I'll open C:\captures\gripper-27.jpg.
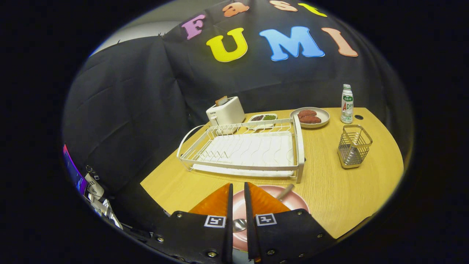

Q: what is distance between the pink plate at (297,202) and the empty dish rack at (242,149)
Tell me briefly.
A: Somewhere around 295mm.
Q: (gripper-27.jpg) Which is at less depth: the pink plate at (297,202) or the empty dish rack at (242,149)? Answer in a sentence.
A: The pink plate is in front.
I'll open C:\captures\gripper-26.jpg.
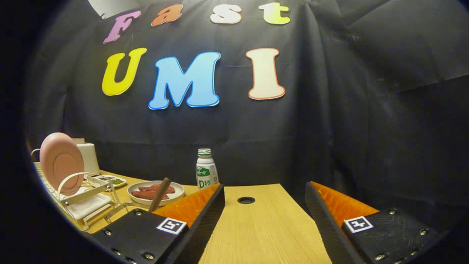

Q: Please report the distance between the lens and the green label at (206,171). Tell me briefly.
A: Around 419mm.
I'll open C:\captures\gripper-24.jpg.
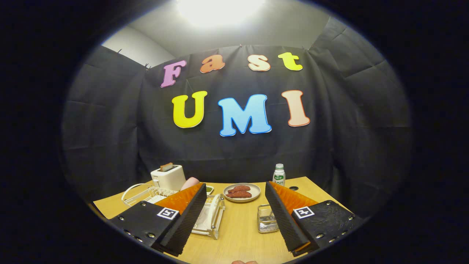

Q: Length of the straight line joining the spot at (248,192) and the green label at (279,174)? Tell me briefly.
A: 198mm or so.
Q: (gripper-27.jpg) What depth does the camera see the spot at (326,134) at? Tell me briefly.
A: Around 380mm.
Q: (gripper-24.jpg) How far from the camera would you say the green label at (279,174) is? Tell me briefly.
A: Somewhere near 510mm.
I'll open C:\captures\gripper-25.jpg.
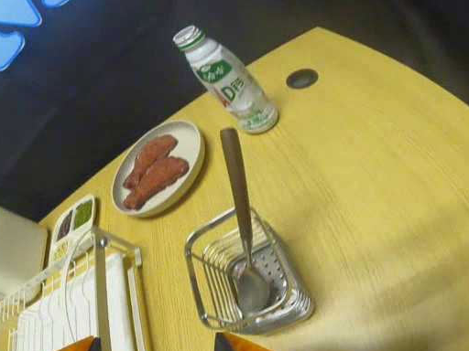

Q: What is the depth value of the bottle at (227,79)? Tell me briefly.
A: Approximately 370mm.
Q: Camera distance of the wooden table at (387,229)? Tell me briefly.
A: Somewhere near 270mm.
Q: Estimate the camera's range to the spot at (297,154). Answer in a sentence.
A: I'd estimate 390mm.
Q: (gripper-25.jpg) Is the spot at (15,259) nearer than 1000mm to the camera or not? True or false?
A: true
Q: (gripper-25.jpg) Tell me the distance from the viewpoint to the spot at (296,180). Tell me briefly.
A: 364mm from the camera.
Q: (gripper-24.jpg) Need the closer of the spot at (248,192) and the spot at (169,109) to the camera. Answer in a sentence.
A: The nearer one is the spot at (248,192).
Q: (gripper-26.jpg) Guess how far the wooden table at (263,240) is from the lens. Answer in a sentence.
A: That's 263mm.
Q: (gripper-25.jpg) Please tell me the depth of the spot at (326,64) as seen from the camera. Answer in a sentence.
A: The depth is 493mm.
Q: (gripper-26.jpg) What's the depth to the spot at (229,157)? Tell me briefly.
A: 700mm, roughly.
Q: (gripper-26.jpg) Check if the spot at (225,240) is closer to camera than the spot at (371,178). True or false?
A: true
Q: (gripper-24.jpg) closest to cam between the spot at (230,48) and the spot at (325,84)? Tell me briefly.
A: The spot at (325,84).
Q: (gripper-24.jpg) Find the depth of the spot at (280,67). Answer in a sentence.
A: The camera is 789mm from the spot at (280,67).
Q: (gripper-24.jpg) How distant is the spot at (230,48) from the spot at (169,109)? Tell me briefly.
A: Roughly 848mm in a straight line.
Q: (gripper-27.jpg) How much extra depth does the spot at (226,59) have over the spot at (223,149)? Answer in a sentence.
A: It's 158mm deeper.
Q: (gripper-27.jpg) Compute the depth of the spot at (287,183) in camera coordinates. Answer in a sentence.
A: The depth is 273mm.
